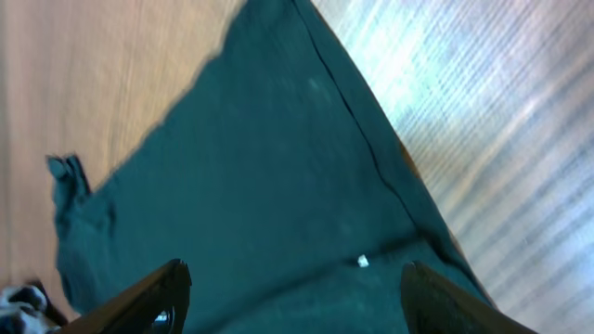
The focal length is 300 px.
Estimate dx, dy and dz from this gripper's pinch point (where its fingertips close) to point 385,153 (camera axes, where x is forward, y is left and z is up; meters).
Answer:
(0.078, -0.053, 0.042)

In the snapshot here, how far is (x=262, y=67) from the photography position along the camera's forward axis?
0.20m

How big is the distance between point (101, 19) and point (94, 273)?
339 mm

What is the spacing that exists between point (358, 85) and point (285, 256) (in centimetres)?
13.6

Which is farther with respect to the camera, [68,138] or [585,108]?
[68,138]

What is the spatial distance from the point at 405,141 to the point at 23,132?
542 mm

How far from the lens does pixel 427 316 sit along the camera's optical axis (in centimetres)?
7.8

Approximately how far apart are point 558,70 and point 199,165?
0.780 feet

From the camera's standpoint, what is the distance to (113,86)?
0.30 m

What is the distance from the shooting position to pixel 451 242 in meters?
0.17

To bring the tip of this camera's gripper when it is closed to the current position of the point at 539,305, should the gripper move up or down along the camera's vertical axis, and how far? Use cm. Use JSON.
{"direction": "down", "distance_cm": 3.5}

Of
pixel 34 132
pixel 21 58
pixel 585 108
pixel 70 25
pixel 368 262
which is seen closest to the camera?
pixel 585 108

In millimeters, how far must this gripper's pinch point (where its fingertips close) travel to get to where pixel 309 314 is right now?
157

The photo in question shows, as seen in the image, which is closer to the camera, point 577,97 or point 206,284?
point 577,97

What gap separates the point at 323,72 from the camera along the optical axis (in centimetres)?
18.2

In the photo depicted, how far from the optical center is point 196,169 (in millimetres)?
262

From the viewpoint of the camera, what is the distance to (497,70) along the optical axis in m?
0.14

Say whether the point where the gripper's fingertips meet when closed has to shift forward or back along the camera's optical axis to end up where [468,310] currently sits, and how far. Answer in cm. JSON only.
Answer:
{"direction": "back", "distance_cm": 3.3}

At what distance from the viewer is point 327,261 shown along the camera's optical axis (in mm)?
211

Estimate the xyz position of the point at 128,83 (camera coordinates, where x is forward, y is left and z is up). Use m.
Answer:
(0.286, 0.159, 0.078)

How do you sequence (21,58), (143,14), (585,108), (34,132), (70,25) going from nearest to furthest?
1. (585,108)
2. (143,14)
3. (70,25)
4. (21,58)
5. (34,132)

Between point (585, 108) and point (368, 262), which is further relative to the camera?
point (368, 262)

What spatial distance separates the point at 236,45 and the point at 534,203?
198 mm

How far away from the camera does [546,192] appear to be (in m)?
0.14

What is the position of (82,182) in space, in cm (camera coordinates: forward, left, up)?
(38.0, 27.0, -2.1)

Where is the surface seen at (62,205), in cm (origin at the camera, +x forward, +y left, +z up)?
(41.9, 32.6, -5.6)

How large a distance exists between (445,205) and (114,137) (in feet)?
1.05
